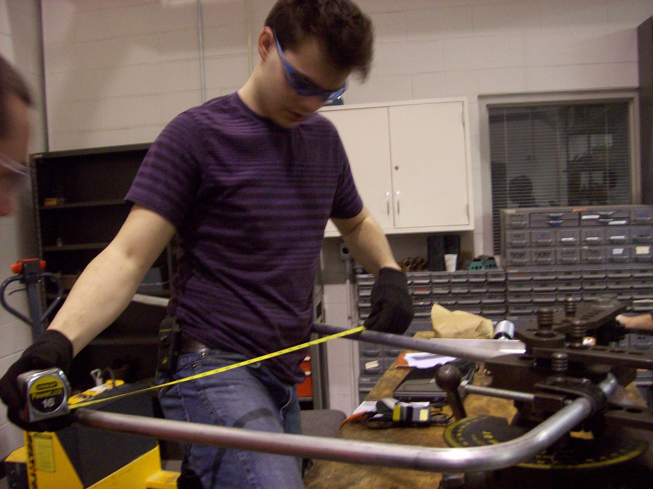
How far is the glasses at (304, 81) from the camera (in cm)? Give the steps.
Opposite edges: (275, 40), (346, 88)
Real span ≈ 17.2 cm
Span in the image = √((346 − 275)² + (88 − 40)²) = 86 px
Focal length ≈ 680 px
Depth = focal length × real span ÷ span in the image = 680 × 17.2 ÷ 86 = 136.0 cm
